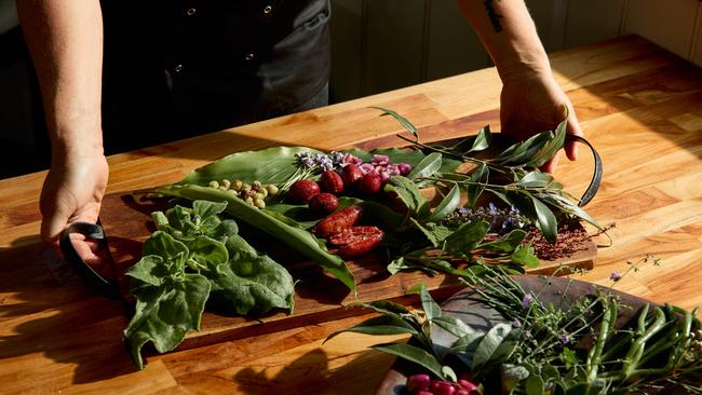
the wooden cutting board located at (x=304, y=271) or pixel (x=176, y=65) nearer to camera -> The wooden cutting board located at (x=304, y=271) is closer.
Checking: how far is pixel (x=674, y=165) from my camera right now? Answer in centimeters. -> Somewhere near 190.9 cm.
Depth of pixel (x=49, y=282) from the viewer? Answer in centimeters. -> I'd say 168.4 cm.
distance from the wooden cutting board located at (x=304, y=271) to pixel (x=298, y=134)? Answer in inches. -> Roughly 13.2 in in a straight line.
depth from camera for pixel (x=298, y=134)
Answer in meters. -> Pixel (x=298, y=134) sits about 1.959 m away.
